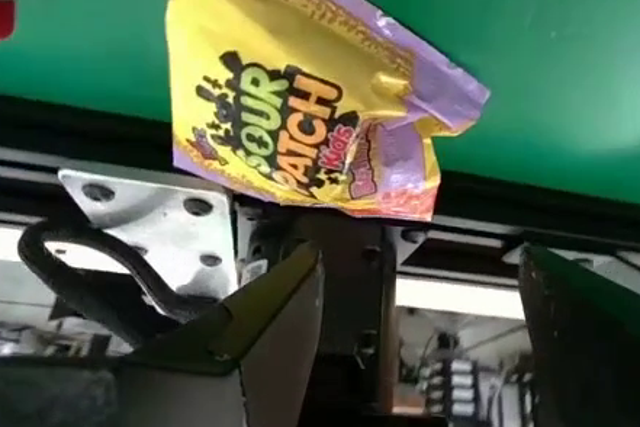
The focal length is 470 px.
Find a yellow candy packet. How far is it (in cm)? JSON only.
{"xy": [296, 90], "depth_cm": 10.2}
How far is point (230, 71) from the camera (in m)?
0.102
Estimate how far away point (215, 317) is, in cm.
7.2
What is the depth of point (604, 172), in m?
0.161
